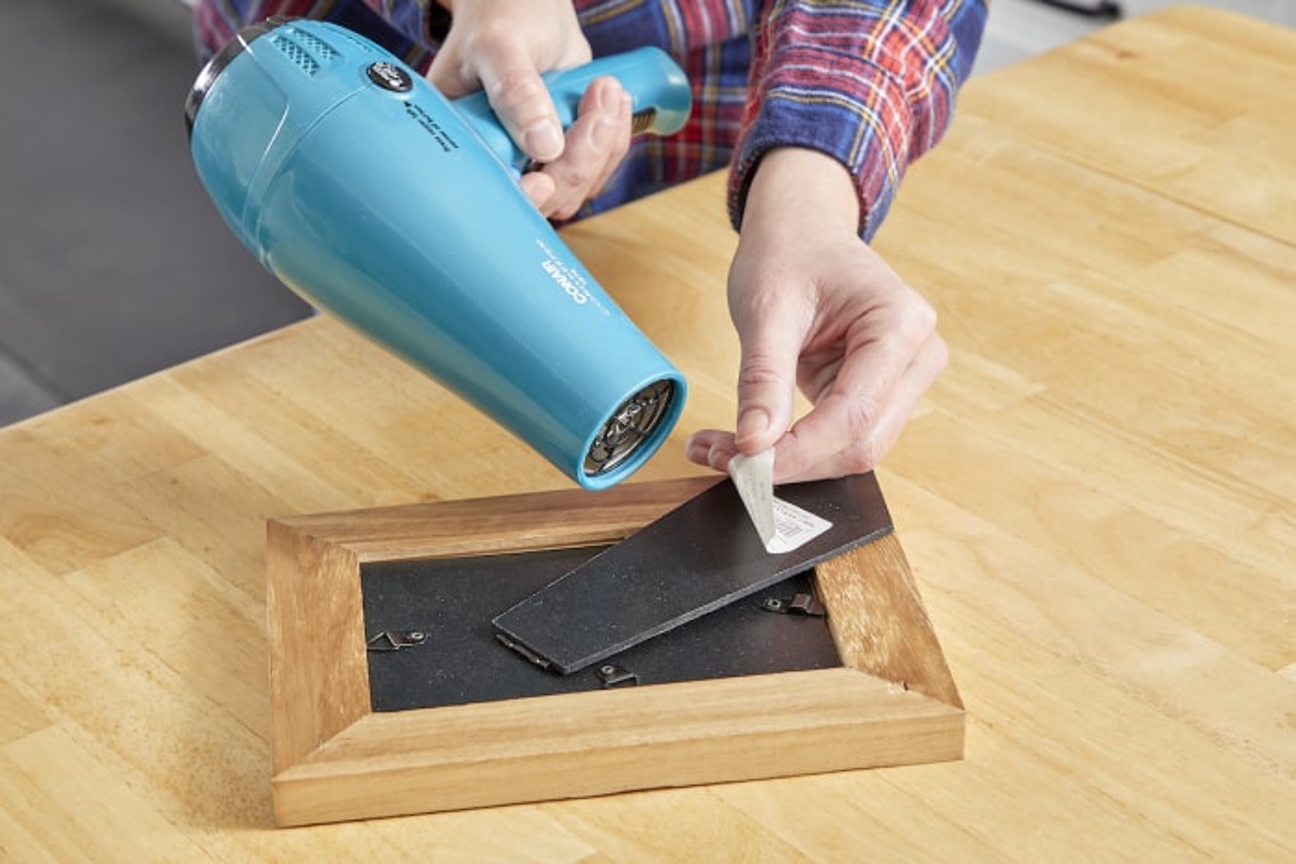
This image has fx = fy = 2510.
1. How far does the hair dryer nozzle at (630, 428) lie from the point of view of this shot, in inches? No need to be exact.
40 inches from the camera.
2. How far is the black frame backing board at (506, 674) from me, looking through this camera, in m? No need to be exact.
Around 0.93 metres.
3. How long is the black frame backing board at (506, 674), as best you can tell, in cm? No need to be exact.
18 centimetres.
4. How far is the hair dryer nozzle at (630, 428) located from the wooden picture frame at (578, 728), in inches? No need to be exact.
Estimated: 6 inches.
